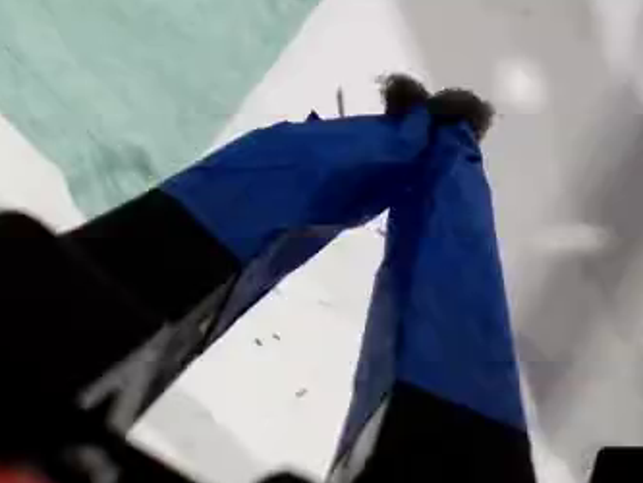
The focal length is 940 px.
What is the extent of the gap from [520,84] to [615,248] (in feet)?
0.192

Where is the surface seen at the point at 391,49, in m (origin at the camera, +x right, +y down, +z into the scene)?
(0.021, -0.057, 0.279)

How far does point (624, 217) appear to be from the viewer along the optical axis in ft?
0.901

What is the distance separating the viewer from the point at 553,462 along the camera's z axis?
1.086ft

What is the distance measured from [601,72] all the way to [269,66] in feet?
0.337

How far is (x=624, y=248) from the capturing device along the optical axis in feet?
0.917

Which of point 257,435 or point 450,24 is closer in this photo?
point 450,24

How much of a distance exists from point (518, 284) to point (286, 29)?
0.109 meters

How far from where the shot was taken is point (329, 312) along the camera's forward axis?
13.30 inches

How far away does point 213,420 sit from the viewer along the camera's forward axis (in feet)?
1.270

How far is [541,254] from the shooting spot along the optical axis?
29.2cm

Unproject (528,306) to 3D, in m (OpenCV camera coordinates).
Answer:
(0.067, 0.021, 0.304)

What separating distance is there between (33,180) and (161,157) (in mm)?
66

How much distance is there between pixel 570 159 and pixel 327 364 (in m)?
0.125

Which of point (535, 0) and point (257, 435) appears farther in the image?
point (257, 435)

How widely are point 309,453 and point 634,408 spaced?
129mm

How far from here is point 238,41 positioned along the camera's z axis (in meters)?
0.292

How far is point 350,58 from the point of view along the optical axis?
28.6cm

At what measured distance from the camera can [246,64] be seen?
29.6 centimetres

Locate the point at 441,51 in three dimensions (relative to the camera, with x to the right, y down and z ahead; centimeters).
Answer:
(3.5, -5.6, 27.2)
